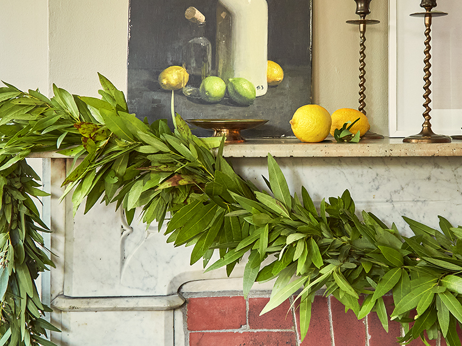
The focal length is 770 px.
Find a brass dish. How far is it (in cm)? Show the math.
Pixel: (227, 127)
Edge pixels: (187, 122), (267, 123)
Span in the image = sqrt((267 - 187)^2 + (123 - 122)^2) = 80 px
Physical span: about 13.6 cm
Distance from the camera = focal length * physical span / span in the image = 770 * 13.6 / 80 = 130.9 cm
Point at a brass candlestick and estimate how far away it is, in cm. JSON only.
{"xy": [427, 93], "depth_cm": 132.9}
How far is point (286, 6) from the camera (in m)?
1.433
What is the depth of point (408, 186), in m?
1.308
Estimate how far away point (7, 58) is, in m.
1.508
